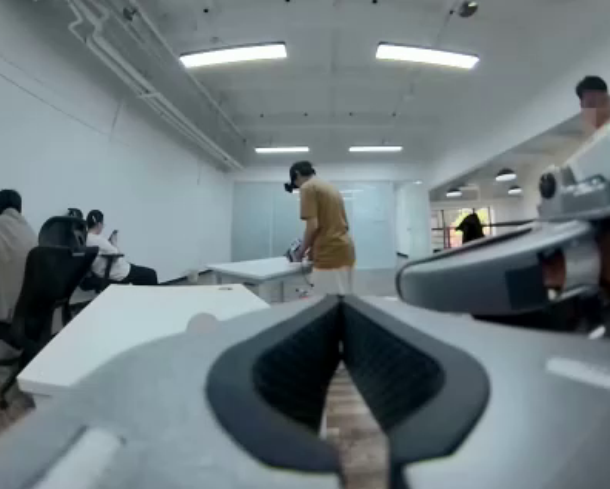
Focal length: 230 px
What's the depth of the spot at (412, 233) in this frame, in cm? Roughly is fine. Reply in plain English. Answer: From the lens, the spot at (412, 233) is about 556 cm away.
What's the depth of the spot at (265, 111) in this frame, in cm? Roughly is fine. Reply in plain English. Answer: From the lens, the spot at (265, 111) is about 446 cm away.
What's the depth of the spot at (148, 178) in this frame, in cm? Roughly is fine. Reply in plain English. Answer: From the lens, the spot at (148, 178) is about 315 cm away.
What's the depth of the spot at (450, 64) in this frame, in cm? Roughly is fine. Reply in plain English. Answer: From the lens, the spot at (450, 64) is about 161 cm away.
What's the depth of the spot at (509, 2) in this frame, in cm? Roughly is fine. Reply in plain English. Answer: From the lens, the spot at (509, 2) is about 108 cm away.
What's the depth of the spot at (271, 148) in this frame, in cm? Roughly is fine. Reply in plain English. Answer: From the lens, the spot at (271, 148) is about 475 cm away.
